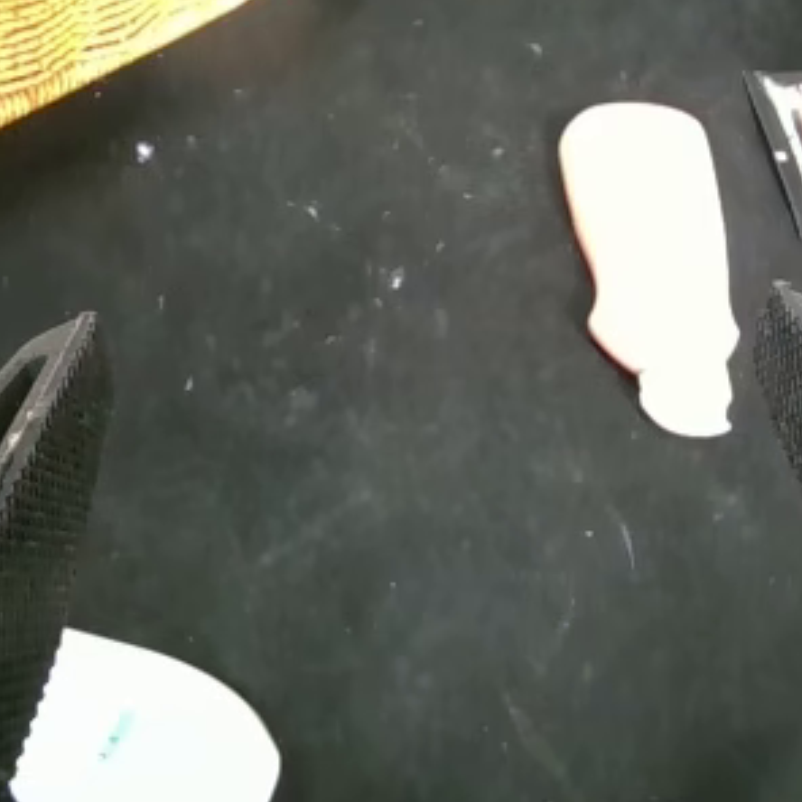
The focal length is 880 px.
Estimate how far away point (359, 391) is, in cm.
26.8
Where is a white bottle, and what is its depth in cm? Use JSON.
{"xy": [635, 147], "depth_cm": 30.0}
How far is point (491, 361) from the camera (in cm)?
28.4
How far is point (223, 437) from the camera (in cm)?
25.2
